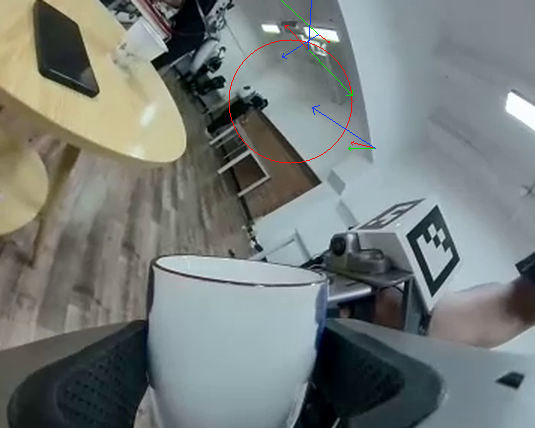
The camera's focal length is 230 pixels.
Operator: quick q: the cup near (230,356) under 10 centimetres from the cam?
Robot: Yes
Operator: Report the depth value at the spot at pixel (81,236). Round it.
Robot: 79 centimetres
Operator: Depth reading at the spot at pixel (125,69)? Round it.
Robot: 32 centimetres
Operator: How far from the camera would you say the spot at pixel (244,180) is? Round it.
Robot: 402 centimetres
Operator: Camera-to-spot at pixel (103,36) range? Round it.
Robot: 29 centimetres
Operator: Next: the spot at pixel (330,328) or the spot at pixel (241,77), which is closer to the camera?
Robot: The spot at pixel (330,328)
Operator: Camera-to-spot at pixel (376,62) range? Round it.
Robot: 208 centimetres
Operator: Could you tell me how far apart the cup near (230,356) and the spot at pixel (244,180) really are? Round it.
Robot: 403 centimetres
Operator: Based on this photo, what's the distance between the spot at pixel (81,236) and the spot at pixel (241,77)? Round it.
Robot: 540 centimetres
